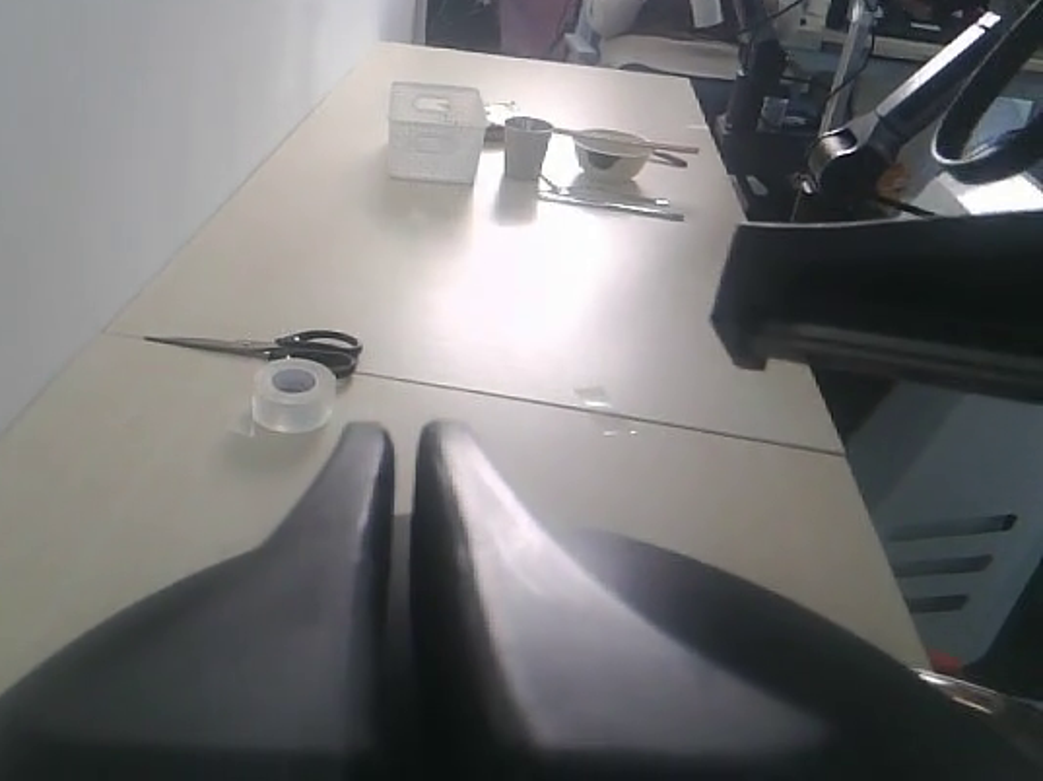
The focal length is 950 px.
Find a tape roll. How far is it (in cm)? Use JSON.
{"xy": [294, 393], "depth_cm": 77.8}
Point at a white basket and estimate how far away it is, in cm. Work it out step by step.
Location: (436, 133)
Opposite edges: (390, 129), (483, 138)
Span in the image = √((483 − 390)² + (138 − 129)²) = 93 px
Actual span ≈ 12.2 cm
Depth = focal length × actual span ÷ span in the image = 950 × 12.2 ÷ 93 = 124.6 cm
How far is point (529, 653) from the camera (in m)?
0.07
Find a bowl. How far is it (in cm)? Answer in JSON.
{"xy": [612, 150], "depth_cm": 130.6}
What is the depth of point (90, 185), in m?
0.79
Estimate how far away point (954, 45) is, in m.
0.91
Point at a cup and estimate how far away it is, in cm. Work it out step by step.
Location: (525, 146)
Opposite edges: (524, 181), (530, 118)
Span in the image = √((530 − 524)² + (181 − 118)²) = 63 px
Actual span ≈ 8.7 cm
Depth = focal length × actual span ÷ span in the image = 950 × 8.7 ÷ 63 = 131.2 cm
